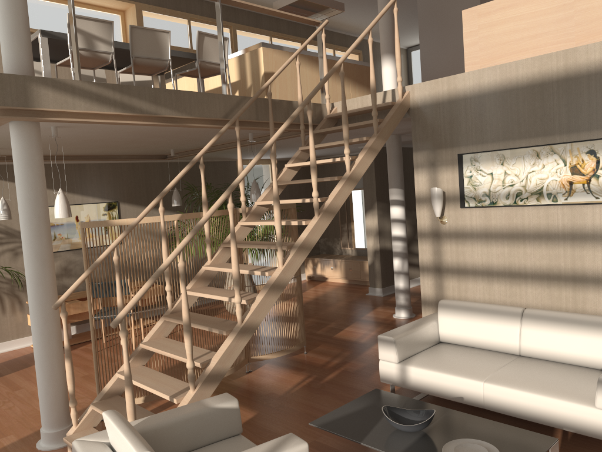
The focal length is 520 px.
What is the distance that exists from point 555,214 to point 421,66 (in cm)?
549

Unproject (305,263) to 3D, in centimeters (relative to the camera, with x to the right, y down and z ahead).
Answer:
(10, 75, 1025)

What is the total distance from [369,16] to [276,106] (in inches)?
240

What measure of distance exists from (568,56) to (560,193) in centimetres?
104

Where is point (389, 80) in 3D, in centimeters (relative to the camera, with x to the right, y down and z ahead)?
(113, -186, 668)

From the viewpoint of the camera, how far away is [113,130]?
509 centimetres

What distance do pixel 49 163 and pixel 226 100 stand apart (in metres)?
3.51

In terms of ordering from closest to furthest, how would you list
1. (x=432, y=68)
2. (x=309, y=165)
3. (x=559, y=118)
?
(x=559, y=118)
(x=309, y=165)
(x=432, y=68)

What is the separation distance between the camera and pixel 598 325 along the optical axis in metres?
3.62

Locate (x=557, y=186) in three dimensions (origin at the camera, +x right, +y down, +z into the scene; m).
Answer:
(2.03, -0.31, 4.13)

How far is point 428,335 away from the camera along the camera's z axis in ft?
14.3

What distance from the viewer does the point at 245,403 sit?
14.6ft

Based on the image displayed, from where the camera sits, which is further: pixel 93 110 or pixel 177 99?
pixel 177 99

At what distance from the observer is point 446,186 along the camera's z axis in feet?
15.9

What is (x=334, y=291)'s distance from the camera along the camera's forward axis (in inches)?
355

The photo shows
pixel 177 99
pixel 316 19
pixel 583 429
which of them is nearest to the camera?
pixel 583 429

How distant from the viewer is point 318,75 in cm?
716

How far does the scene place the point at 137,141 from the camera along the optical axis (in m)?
6.11

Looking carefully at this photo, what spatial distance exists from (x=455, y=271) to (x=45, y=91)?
12.2 ft

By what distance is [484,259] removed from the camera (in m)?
4.64

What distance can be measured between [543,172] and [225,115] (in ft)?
9.12

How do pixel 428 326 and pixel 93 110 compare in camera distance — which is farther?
pixel 428 326

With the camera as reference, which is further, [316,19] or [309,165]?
[316,19]
